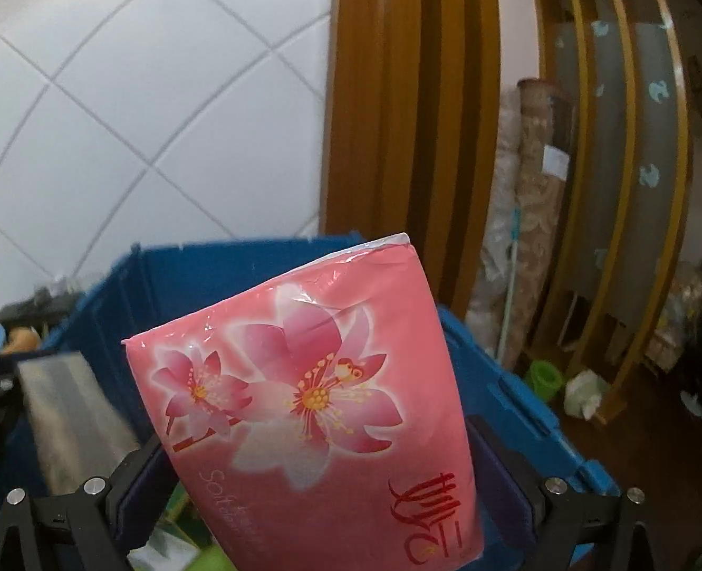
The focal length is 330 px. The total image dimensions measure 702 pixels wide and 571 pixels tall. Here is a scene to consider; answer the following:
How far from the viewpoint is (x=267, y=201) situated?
31.79 inches

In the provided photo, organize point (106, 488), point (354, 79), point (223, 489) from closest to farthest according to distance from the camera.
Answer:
1. point (106, 488)
2. point (223, 489)
3. point (354, 79)

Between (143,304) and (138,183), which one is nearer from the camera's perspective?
(143,304)

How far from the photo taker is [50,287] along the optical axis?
0.59m

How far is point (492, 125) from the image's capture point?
0.78 m

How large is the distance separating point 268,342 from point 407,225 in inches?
30.92

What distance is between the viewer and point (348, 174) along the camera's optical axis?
0.75m

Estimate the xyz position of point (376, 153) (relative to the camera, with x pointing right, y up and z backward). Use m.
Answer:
(0.066, 0.321, -0.743)

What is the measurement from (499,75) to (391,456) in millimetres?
1006

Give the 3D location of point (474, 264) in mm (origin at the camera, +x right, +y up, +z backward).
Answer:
(378, 69, -941)

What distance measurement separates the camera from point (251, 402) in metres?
0.09

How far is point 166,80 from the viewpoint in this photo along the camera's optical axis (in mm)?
576

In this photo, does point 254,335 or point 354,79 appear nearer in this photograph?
point 254,335

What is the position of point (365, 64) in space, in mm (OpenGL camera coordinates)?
(43, 525, -640)

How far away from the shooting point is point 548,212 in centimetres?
91.5

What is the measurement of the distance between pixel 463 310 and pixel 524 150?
57.3 cm

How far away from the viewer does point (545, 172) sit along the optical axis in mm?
871

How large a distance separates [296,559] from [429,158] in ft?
2.75

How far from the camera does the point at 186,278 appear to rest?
51.0cm

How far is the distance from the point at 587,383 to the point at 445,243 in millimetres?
800

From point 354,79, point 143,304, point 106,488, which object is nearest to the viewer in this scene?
point 106,488

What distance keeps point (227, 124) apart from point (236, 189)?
171mm
